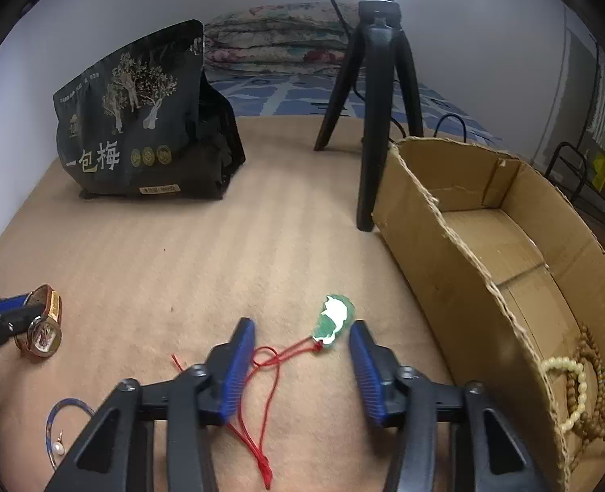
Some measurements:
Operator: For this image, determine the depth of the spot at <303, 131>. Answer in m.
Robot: 0.297 m
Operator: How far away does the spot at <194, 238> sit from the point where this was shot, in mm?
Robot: 164 mm
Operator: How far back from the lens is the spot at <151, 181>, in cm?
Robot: 18.2 cm
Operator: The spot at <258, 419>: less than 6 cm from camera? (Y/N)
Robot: N
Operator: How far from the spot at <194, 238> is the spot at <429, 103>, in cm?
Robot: 76.5 cm
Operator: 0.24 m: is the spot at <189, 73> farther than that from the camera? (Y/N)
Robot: N
